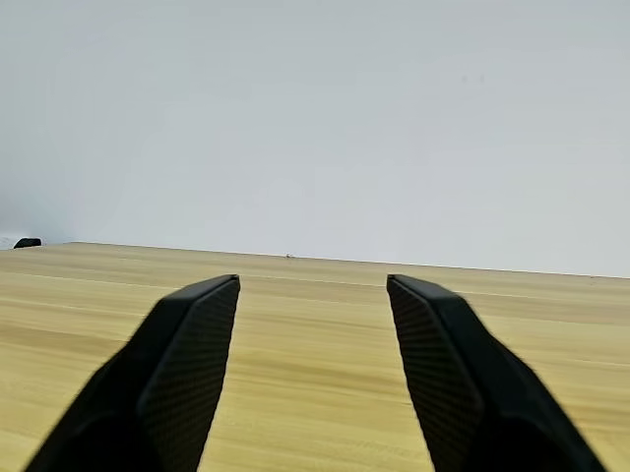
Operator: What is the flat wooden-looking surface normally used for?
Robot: It is normally used for putting things on or working at.
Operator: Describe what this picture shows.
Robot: Two black gripper fingers reach over an almost empty, light wood-grain surface with a plain pale wall behind it.
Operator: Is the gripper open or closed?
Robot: It is open.
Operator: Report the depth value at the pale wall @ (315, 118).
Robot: 66.8 cm
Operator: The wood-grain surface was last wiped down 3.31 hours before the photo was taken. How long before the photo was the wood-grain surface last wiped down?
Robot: It was last wiped down 3.31 hours before the photo.
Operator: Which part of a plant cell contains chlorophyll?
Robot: The chloroplasts
